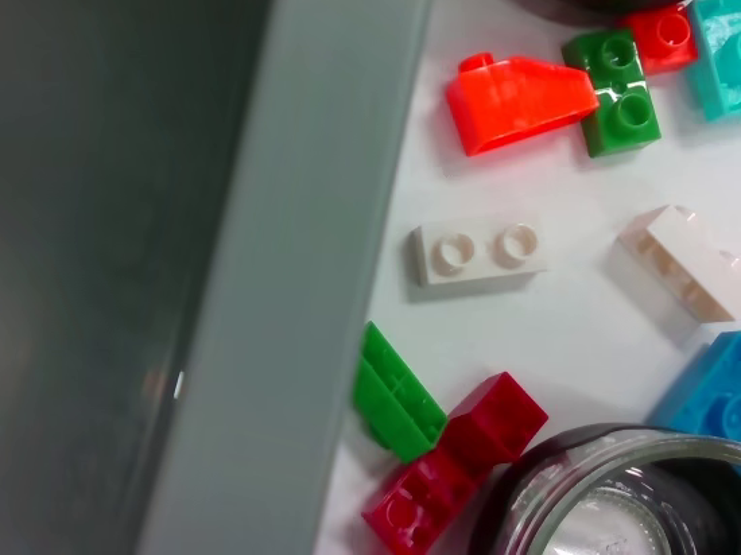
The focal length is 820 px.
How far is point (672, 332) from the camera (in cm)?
21.8
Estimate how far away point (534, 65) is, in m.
0.21
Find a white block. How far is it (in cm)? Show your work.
Location: (500, 245)
Edges: (417, 256), (542, 239)
Span in the image = √((542 - 417)² + (256 - 239)²) = 126 px
Real span ≈ 3.2 cm
Depth = focal length × real span / span in the image = 820 × 3.2 / 126 = 20.8 cm
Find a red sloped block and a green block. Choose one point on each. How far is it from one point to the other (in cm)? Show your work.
Red sloped block: pixel (491, 427), depth ≈ 20.2 cm
Green block: pixel (404, 416), depth ≈ 19.7 cm
Gap in the image plane ≈ 2.2 cm
Depth gap = 20.2 - 19.7 = 0.5 cm
Straight-line distance = √(gap in the image plane² + depth gap²) = √(2.2² + 0.5²) = 2.3 cm
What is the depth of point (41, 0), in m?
0.21
